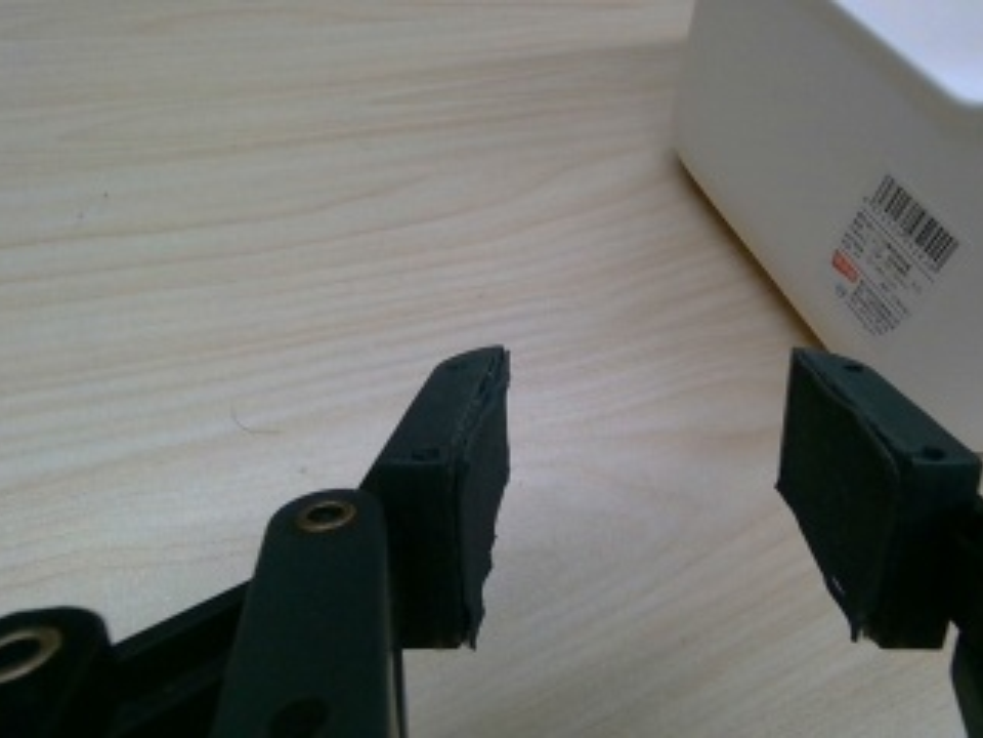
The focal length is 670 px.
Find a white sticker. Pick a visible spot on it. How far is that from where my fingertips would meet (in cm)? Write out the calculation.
Where the fingertips would meet: at (653, 407), depth ~ 11.2 cm
White sticker: at (898, 247), depth ~ 15.4 cm
Forward = object depth - fingertip depth = 15.4 - 11.2 = 4.2 cm
Right of the fingertips ~ 6.1 cm
Down from the fingertips ~ -3.5 cm
Distance = sqrt(forward**2 + right**2 + down**2) = sqrt(4.2**2 + 6.1**2 + (-3.5)**2) = 8.2 cm
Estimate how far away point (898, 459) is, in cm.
7.3
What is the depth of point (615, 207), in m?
0.231
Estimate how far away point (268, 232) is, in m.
0.201
